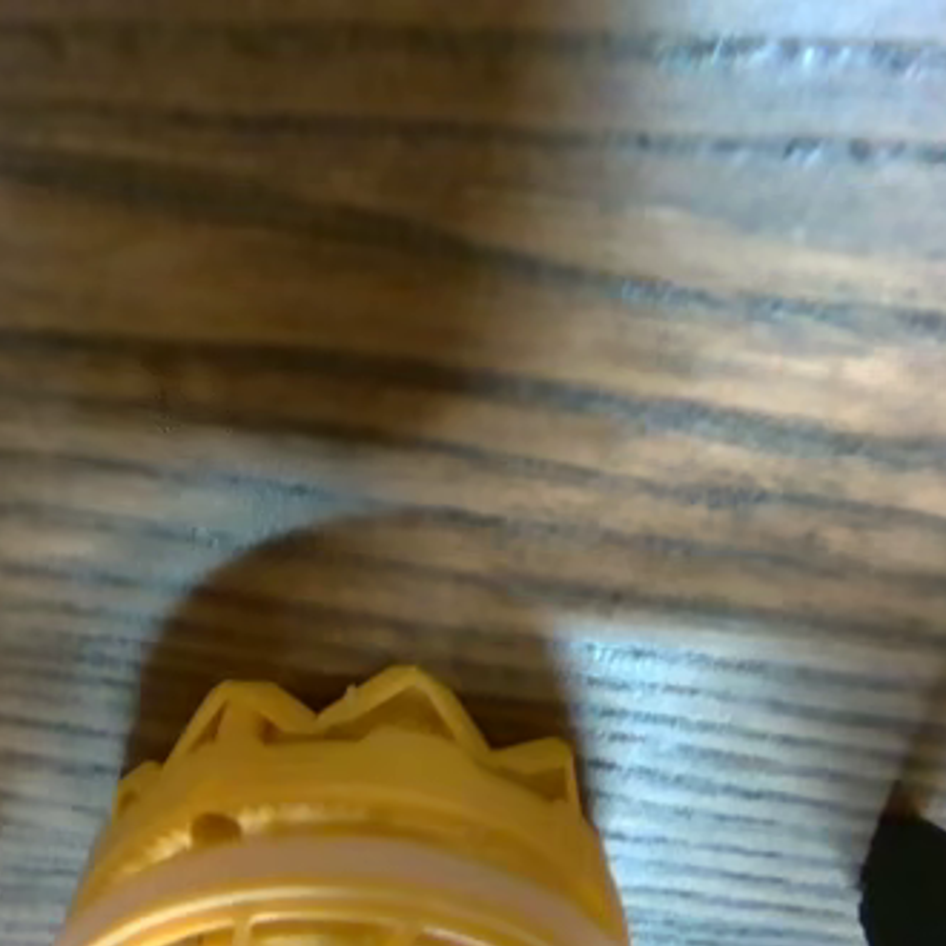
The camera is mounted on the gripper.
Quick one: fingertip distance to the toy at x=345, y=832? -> 2.8 cm
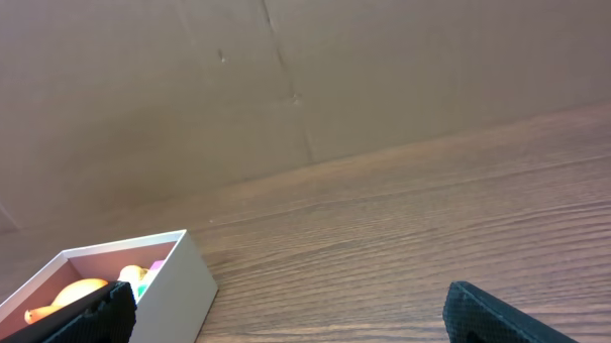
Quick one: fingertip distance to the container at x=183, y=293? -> 27.0 cm
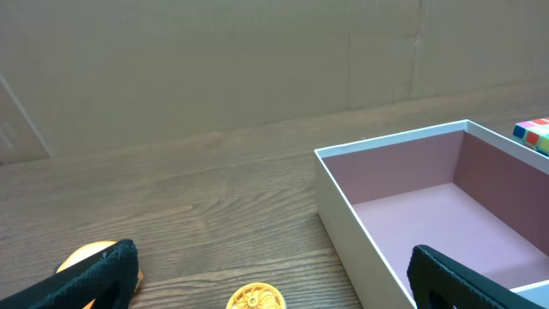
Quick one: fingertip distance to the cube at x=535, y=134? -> 42.2 cm
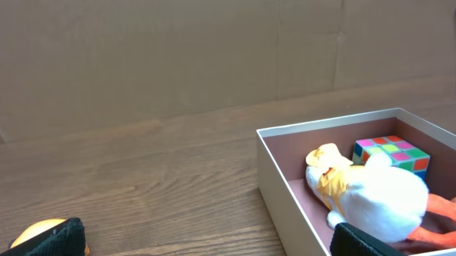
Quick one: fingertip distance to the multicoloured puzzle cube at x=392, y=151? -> 29.9 cm
